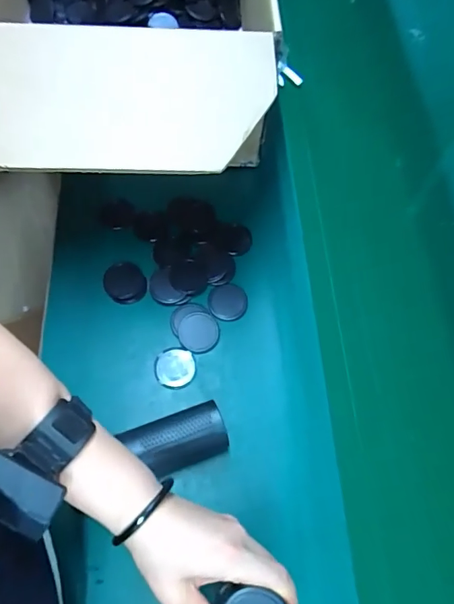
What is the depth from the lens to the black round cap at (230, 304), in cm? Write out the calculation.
Edge pixels: (207, 302), (248, 302)
Physical span parallel to the image plane ≈ 5.3 cm
Span in the image = 248 − 207 = 41 px
Focal length ≈ 450 px
Distance = focal length × physical span ÷ span in the image = 450 × 5.3 ÷ 41 = 58.2 cm
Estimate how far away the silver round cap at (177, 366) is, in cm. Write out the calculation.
Edge pixels: (154, 368), (196, 368)
Physical span parallel to the image plane ≈ 5.1 cm
Span in the image = 196 − 154 = 42 px
Distance = focal length × physical span ÷ span in the image = 450 × 5.1 ÷ 42 = 54.6 cm
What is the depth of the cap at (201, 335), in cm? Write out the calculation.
Edge pixels: (177, 333), (219, 333)
Physical span parallel to the image plane ≈ 5.4 cm
Span in the image = 219 − 177 = 42 px
Distance = focal length × physical span ÷ span in the image = 450 × 5.4 ÷ 42 = 57.9 cm
